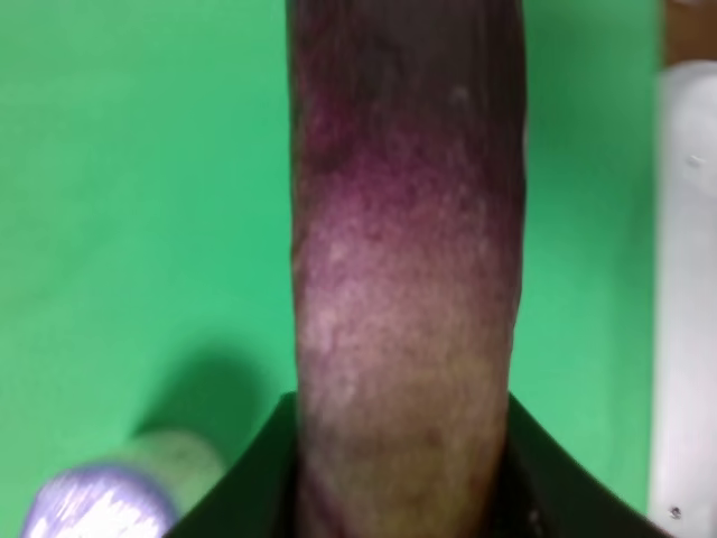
Do you think the point at (55, 213) or the eggplant at (410, 280) is closer to the camera?
Answer: eggplant at (410, 280)
Looking at this photo, what's the depth of the point at (428, 111) (m)? Digits only.
Answer: 0.079
Estimate the distance between the camera and the point at (257, 74). Answer in m. Digits only.
Answer: 0.378
What depth does the camera see the point at (174, 323) at (m)? Digits only.
Answer: 0.376
How far is the point at (430, 277) from me, looking through this camera (m)? Digits only.
Answer: 0.079
